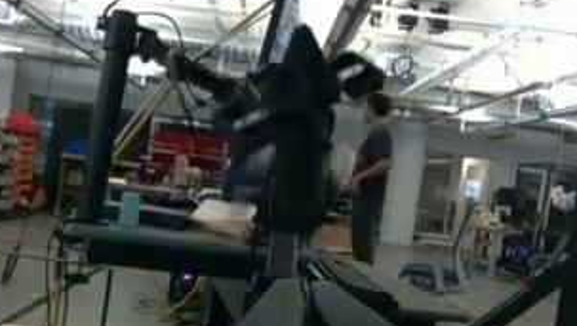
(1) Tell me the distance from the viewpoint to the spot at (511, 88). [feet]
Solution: It's about 15.6 feet away.
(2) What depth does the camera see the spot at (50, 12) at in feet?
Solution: Depth: 15.3 feet.
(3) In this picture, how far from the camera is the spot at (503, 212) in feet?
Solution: That's 15.3 feet.
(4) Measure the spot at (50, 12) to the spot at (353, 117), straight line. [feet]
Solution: I'd say 8.1 feet.
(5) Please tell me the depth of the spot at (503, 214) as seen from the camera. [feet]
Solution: I'd estimate 15.3 feet.
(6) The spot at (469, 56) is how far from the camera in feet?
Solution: Depth: 15.4 feet.
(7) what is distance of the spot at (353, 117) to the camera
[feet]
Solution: The spot at (353, 117) sits about 13.3 feet away.
